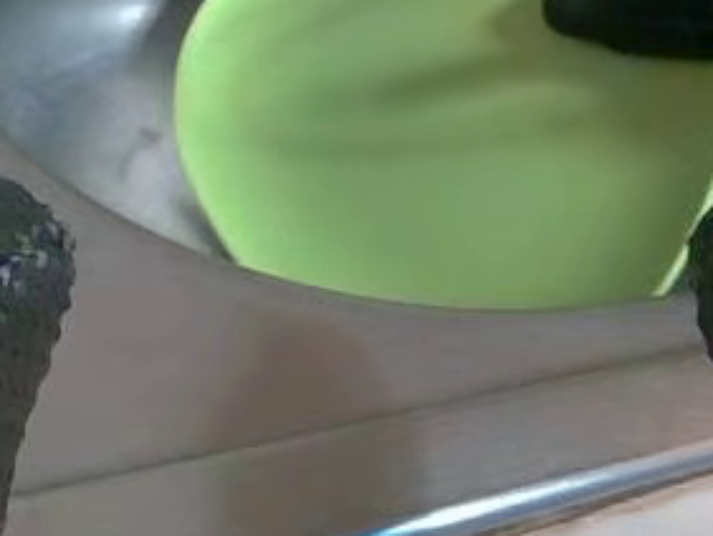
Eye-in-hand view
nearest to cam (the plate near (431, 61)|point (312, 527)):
Point (312, 527).
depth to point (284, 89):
37.9 cm.
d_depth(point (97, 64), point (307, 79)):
8.7 cm.
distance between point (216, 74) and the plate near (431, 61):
10.4 cm.
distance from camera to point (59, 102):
44.3 cm.
